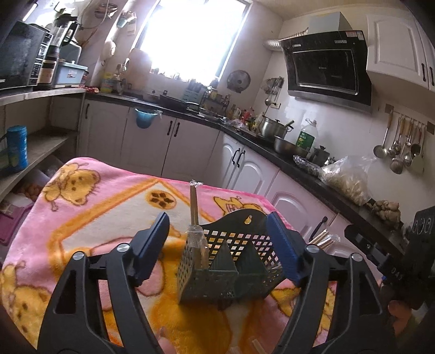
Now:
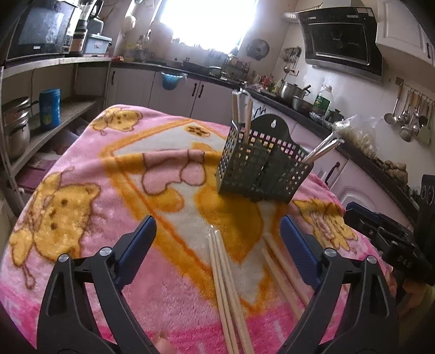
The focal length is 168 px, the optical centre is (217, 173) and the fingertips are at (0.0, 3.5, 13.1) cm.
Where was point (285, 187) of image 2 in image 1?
[258, 289]
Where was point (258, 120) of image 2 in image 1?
[229, 216]
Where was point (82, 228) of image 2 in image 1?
out of view
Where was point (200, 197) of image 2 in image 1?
[156, 312]
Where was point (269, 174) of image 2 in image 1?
[240, 280]
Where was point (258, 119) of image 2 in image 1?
[229, 216]
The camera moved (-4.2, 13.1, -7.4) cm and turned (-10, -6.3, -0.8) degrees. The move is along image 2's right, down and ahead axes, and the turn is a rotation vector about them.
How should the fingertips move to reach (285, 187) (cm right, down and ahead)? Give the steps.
In image 1: (258, 289)
Lens distortion: too large to triangulate
Estimated depth ≈ 33.1 cm
Right of the camera ≈ 14.2 cm
Down from the camera ≈ 2.8 cm
From the fingertips = (right, down, depth) - fingertips = (14.2, 2.8, 33.1) - (0.0, 3.5, 13.1) = (14.2, -0.7, 20.0) cm
Is that point where the fingertips would close? no
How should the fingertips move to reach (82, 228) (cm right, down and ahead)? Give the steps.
In image 1: out of view, so can't triangulate
Estimated depth ≈ 15.7 cm
Right of the camera ≈ -17.5 cm
Down from the camera ≈ 7.1 cm
From the fingertips = (right, down, depth) - fingertips = (-17.5, 7.1, 15.7) - (0.0, 3.5, 13.1) = (-17.5, 3.6, 2.6) cm
Is that point where the fingertips would close? no
